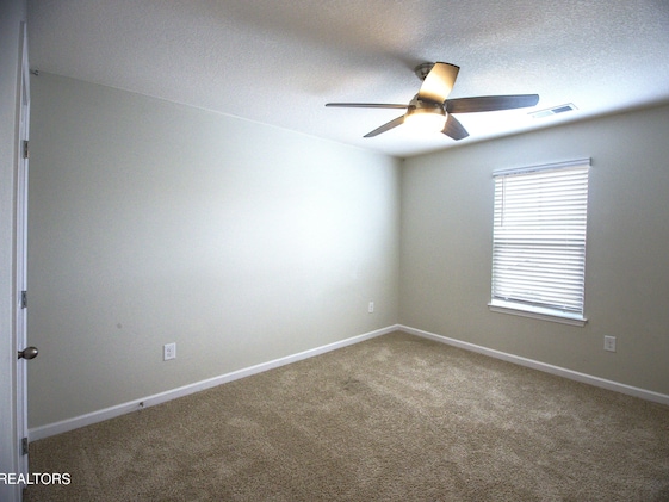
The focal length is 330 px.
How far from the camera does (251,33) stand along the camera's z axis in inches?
70.4

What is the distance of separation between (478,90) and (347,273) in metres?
2.38

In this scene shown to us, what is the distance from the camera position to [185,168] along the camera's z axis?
2790mm

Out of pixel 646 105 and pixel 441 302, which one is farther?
pixel 441 302

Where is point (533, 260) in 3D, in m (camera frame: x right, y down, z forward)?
(2.05, 0.10, 3.33)

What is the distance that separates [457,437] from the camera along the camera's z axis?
7.19 feet

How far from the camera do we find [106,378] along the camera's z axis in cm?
248

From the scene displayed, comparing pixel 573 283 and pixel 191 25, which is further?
pixel 573 283

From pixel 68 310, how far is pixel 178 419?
107cm

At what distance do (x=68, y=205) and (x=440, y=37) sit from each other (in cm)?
257

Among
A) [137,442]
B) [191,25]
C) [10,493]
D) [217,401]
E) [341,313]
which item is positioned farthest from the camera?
[341,313]

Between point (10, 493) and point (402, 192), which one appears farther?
point (402, 192)

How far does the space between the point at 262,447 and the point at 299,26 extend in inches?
96.4

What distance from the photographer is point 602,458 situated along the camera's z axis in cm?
195

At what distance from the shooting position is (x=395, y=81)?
2.29 meters

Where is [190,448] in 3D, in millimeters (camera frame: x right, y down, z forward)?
(-901, 1242, 2110)

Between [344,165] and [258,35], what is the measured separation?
2199 millimetres

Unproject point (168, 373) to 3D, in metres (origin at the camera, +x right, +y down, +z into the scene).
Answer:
(-1.35, 1.00, 2.76)

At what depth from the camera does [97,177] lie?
2412 mm

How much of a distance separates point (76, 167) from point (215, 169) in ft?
3.14

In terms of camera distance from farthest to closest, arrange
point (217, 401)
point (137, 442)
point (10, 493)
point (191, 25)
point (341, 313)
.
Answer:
point (341, 313) → point (217, 401) → point (137, 442) → point (191, 25) → point (10, 493)

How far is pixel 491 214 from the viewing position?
3621 millimetres

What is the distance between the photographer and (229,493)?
1.75m
